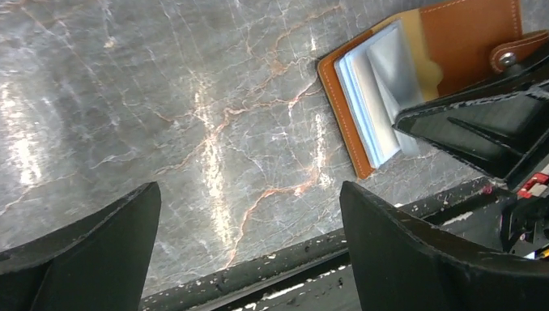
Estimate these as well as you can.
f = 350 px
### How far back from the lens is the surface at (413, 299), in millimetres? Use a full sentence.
The distance between the lens and the surface at (413, 299) is 85mm.

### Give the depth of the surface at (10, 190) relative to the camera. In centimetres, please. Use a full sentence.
The camera sees the surface at (10, 190) at a depth of 17.8cm.

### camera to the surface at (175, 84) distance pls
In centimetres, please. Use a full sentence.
From the lens, the surface at (175, 84) is about 20.8cm away.

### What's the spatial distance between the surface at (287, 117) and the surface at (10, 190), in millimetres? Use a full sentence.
The actual distance between the surface at (287, 117) and the surface at (10, 190) is close to 173mm.

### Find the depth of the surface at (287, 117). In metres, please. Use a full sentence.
The range from the camera to the surface at (287, 117) is 0.250m.

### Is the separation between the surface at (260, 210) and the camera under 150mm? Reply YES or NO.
NO

